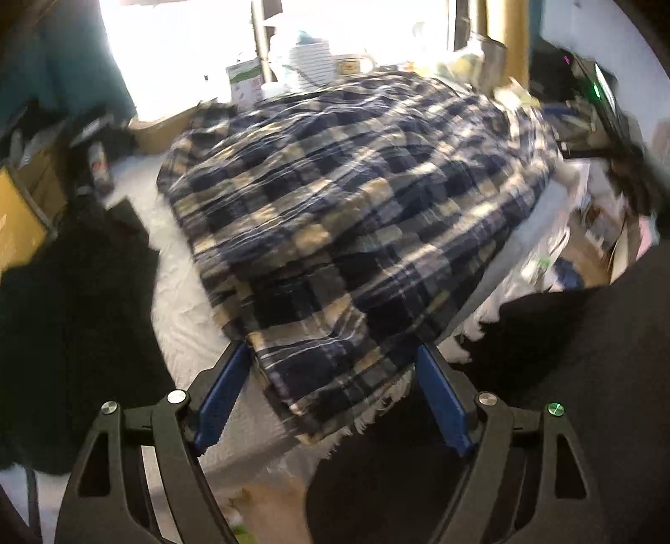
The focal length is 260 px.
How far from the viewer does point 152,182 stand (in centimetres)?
24.9

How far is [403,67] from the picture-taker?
19.58 inches

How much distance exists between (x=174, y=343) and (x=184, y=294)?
33mm

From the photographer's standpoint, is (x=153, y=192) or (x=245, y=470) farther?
(x=153, y=192)

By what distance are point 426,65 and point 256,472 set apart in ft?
2.315

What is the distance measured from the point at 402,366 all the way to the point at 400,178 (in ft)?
0.346

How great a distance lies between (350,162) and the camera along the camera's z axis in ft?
0.644

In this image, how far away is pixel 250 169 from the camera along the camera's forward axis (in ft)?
0.626

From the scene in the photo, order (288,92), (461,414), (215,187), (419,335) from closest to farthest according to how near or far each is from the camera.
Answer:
(461,414), (419,335), (215,187), (288,92)

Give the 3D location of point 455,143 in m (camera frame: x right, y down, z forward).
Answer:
(0.124, -0.133, 0.224)

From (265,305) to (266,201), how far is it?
9.3 cm

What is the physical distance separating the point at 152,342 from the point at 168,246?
3.32 inches

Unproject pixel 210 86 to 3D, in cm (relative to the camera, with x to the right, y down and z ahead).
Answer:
(-24.2, -36.5, 36.6)

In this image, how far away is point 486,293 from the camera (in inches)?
5.66

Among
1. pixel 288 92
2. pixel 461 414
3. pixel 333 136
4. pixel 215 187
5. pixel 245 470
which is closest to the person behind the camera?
pixel 461 414

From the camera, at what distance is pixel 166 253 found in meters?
0.166

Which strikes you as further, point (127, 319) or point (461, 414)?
point (127, 319)

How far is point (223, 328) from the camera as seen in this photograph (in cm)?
12.5

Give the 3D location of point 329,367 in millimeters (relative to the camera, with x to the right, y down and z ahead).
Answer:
(-2, 40, 103)

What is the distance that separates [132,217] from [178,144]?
0.361 feet

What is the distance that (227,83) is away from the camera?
34.0 centimetres

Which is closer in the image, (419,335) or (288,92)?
(419,335)

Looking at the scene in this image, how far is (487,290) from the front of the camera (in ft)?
0.473
